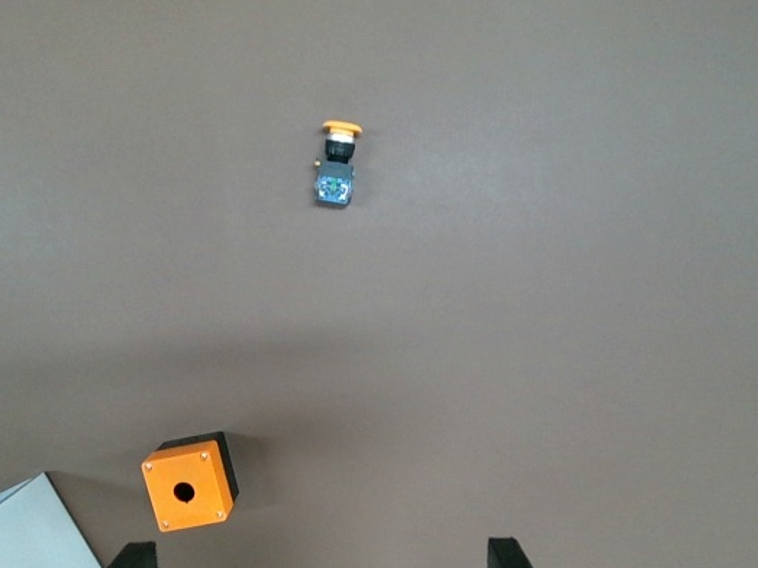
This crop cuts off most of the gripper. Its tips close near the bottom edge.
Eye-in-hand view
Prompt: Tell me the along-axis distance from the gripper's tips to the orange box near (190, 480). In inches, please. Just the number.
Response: 15.6

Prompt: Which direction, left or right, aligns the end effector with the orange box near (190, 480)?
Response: left

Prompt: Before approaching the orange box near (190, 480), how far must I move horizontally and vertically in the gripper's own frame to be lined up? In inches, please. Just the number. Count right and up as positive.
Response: -6.2, -4.9

